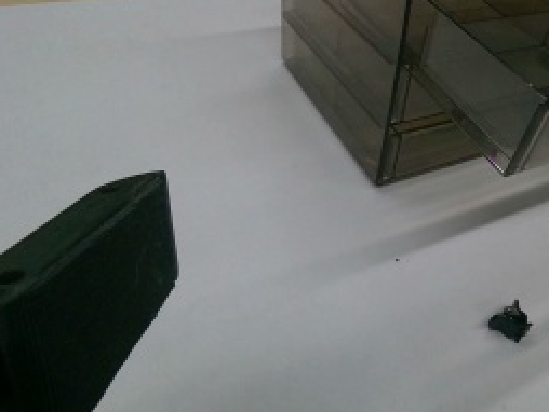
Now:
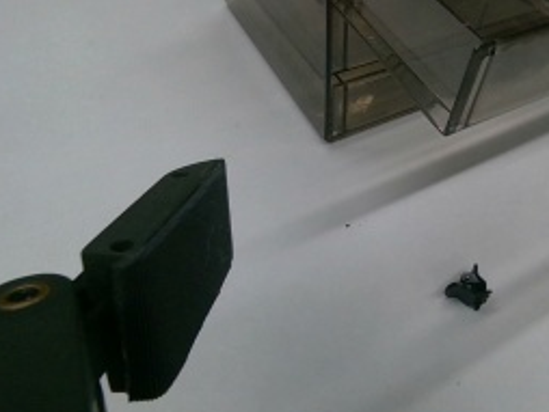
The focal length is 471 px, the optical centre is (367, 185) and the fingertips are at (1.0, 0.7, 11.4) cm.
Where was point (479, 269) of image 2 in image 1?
[520, 304]
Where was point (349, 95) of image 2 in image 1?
[402, 145]
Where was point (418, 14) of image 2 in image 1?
[479, 75]
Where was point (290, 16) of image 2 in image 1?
[352, 74]
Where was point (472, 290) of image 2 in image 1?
[514, 321]
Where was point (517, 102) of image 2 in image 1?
out of view
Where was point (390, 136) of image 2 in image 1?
[436, 184]
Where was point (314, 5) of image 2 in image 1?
[384, 64]
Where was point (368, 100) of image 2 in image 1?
[417, 151]
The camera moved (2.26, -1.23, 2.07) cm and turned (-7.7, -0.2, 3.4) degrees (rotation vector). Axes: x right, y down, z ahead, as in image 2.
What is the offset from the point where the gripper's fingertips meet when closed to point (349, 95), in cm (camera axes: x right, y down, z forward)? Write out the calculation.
Match in image 1: (402, 145)
Lens distortion: small
Corrected for the turn = (402, 145) rotated by (7.7, 0.2, -3.4) degrees = (400, 78)
Parallax in x = 400 − 349 = 51 px
Pixels from centre = 400 − 367 = 33 px
Depth = (focal length × move right − pixels from centre × move ahead) / parallax = (471 × 2.26 − 33 × 2.07) / 51 = (1064.46 − 68.31) / 51 = 996.15 / 51 = 19.5 cm
Right of the camera = (x − centre x) × depth / focal length = (349 − 367) × 19.5 / 471 = -0.7 cm
Down from the camera = (y − centre y) × depth / focal length = (95 − 185) × 19.5 / 471 = -3.7 cm
Offset = (right, down, depth) − fingertips = (-0.7, -3.7, 19.5) − (1.0, 0.7, 11.4) = (-1.7, -4.4, 8.1) cm
If I closed now, would that point be between the fingertips? no
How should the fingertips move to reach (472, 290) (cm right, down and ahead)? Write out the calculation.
Match in image 1: (514, 321)
Lens distortion: small
Corrected for the turn = (514, 321) rotated by (7.7, 0.2, -3.4) degrees = (517, 246)
Parallax in x = 517 − 472 = 45 px
Pixels from centre = 517 − 367 = 150 px
Depth = (focal length × move right − pixels from centre × move ahead) / parallax = (471 × 2.26 − 150 × 2.07) / 45 = (1064.46 − 310.5) / 45 = 753.96 / 45 = 16.8 cm
Right of the camera = (x − centre x) × depth / focal length = (472 − 367) × 16.8 / 471 = 3.7 cm
Down from the camera = (y − centre y) × depth / focal length = (290 − 185) × 16.8 / 471 = 3.7 cm
Offset = (right, down, depth) − fingertips = (3.7, 3.7, 16.8) − (1.0, 0.7, 11.4) = (2.7, 3.0, 5.4) cm
If I closed now, would that point be between the fingertips? no
